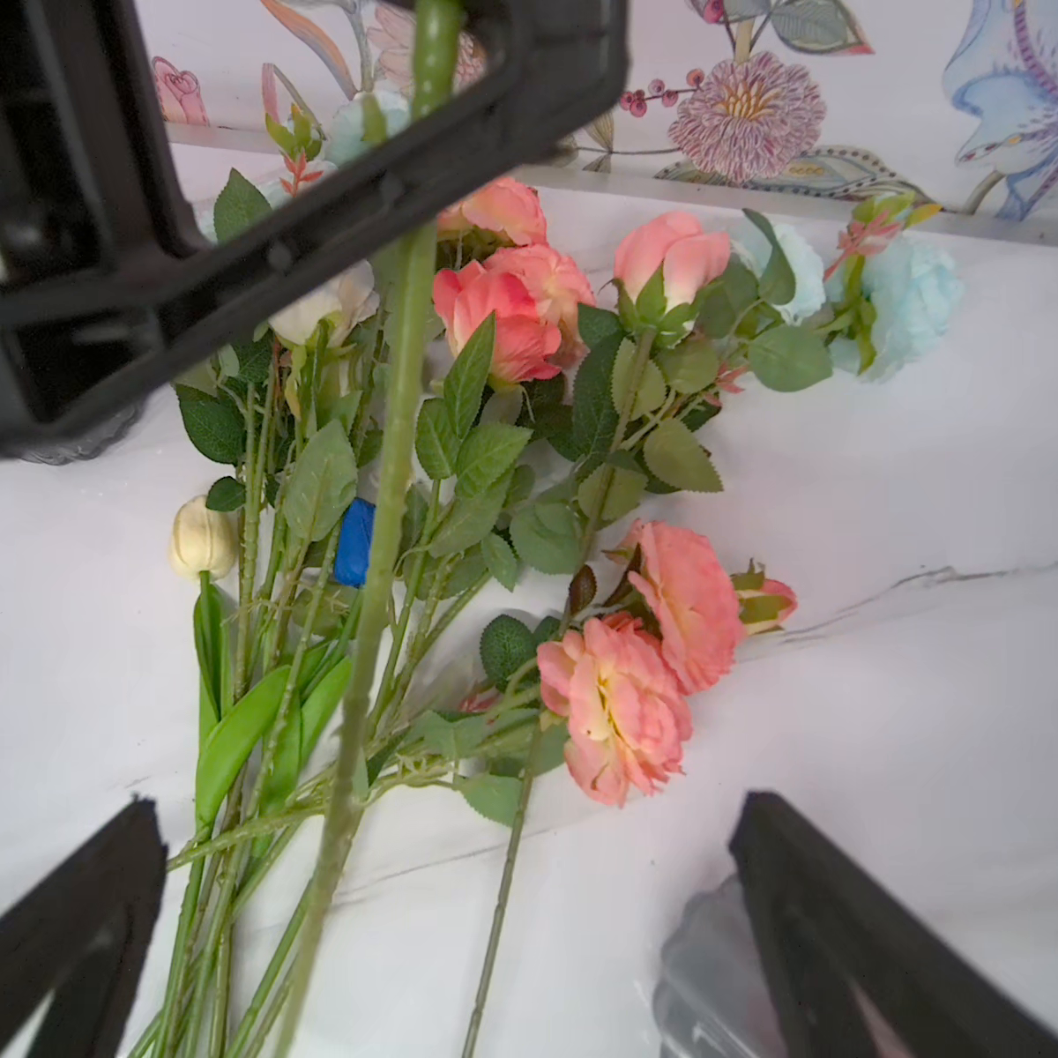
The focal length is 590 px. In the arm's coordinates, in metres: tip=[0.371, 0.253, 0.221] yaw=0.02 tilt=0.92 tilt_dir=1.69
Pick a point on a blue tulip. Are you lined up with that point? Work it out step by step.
Blue tulip: pixel (356, 523)
Where the gripper would land, going straight down: (501, 824)
Gap right in the picture ≈ -0.071 m
Gap up in the picture ≈ 0.132 m
Picture right, in the arm's axes = (cos(yaw), sin(yaw)) = (cos(0.02), sin(0.02)) = (1.000, 0.020)
Picture up, in the arm's axes = (-sin(yaw), cos(yaw)) = (-0.020, 1.000)
Move = gap right · picture right + gap up · picture up = -0.071 · (1.000, 0.020) + 0.132 · (-0.020, 1.000) = (-0.074, 0.131) m
New position = tip + move = (0.371, 0.253) + (-0.074, 0.131) = (0.297, 0.384) m
Length of the move = √((-0.074)² + 0.131²) = 0.150 m
Lined up (within 0.02 m)? 0.150 ≥ 0.02, so no
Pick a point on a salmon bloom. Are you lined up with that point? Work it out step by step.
Salmon bloom: pixel (609, 685)
Where the gripper would land, going straight down: (501, 824)
Gap right in the picture ≈ 0.048 m
Gap up in the picture ≈ 0.049 m
Picture right, in the arm's axes = (cos(yaw), sin(yaw)) = (cos(0.02), sin(0.02)) = (1.000, 0.020)
Picture up, in the arm's axes = (-sin(yaw), cos(yaw)) = (-0.020, 1.000)
Move = gap right · picture right + gap up · picture up = 0.048 · (1.000, 0.020) + 0.049 · (-0.020, 1.000) = (0.047, 0.050) m
New position = tip + move = (0.371, 0.253) + (0.047, 0.050) = (0.418, 0.303) m
Length of the move = √(0.047² + 0.050²) = 0.069 m
Lined up (within 0.02 m)? 0.069 ≥ 0.02, so no
